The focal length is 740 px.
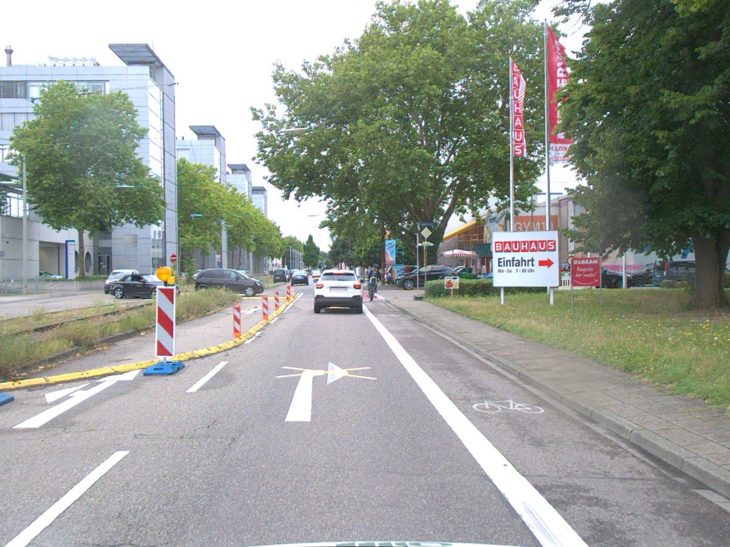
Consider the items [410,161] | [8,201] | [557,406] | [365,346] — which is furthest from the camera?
[8,201]

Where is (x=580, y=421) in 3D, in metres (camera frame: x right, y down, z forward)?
(2.21, 1.46, 7.61)

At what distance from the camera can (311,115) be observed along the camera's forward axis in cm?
5221

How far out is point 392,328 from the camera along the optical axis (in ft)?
64.0

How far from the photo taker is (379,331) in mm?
18672

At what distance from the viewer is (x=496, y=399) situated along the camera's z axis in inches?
352

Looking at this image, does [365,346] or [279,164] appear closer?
[365,346]

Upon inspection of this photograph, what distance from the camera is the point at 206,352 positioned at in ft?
43.8

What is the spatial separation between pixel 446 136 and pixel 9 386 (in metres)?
44.3

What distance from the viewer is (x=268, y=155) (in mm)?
55267

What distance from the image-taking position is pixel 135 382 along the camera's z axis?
10367mm

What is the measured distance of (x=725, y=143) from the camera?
2120 cm

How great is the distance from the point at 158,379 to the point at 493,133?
42.6 m

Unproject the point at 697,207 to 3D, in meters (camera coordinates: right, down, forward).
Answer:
(9.35, -1.78, 20.82)

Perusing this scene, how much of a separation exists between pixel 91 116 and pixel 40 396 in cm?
5862

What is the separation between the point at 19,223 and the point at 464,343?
62.6 m

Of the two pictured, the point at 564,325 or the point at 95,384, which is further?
the point at 564,325

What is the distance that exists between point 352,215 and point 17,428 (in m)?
52.9

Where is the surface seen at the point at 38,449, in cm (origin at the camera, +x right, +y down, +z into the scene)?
(-292, 150, 657)

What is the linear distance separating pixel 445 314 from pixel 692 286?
7.77 metres

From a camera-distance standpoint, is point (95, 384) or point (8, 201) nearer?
point (95, 384)

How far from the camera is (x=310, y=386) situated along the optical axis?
9765 mm

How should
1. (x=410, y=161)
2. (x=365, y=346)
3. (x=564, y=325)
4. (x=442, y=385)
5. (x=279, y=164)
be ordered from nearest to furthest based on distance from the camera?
(x=442, y=385) → (x=365, y=346) → (x=564, y=325) → (x=410, y=161) → (x=279, y=164)
